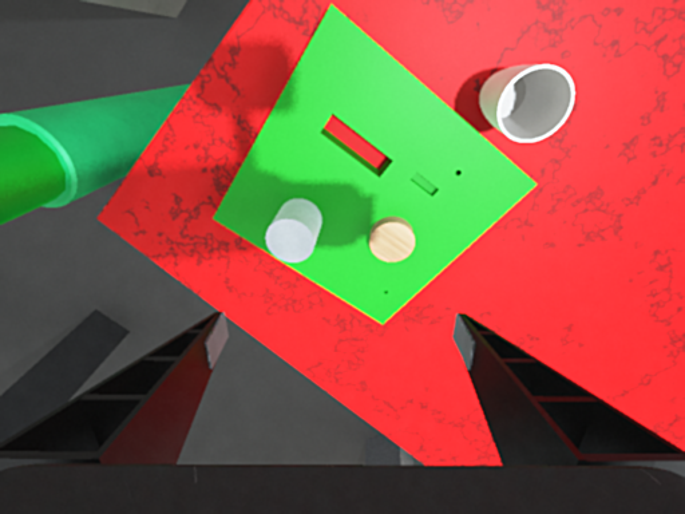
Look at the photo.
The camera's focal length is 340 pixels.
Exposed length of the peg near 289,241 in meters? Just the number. 0.046
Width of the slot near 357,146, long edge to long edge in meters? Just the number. 0.019
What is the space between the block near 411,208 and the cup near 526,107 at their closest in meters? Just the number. 0.011
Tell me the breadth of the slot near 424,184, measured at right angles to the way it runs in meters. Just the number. 0.009
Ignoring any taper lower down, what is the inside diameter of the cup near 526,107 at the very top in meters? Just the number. 0.043
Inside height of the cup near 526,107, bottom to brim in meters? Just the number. 0.064
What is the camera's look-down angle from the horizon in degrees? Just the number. 58
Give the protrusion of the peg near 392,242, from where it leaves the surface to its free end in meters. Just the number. 0.014
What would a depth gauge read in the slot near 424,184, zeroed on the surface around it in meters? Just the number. 0.007
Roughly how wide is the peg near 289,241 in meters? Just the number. 0.041
